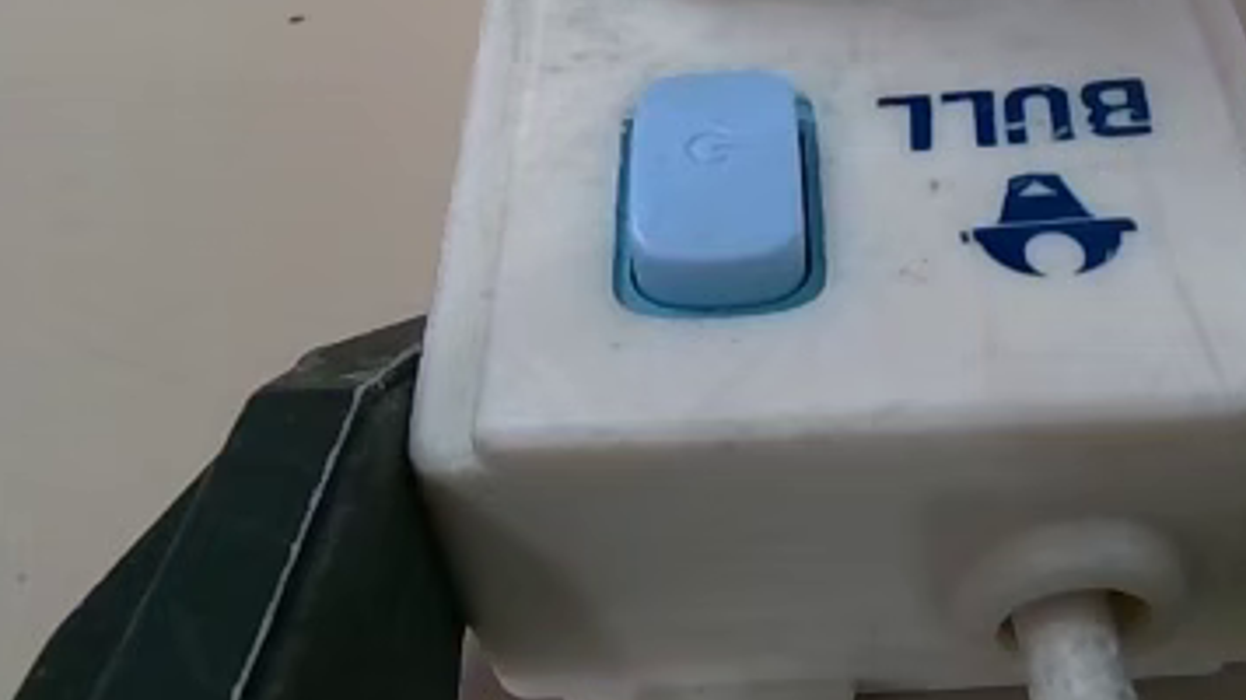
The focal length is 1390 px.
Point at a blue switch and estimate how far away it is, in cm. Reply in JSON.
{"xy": [712, 152], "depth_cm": 8.5}
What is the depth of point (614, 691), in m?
0.09
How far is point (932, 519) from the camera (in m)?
0.08
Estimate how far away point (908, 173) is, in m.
0.09
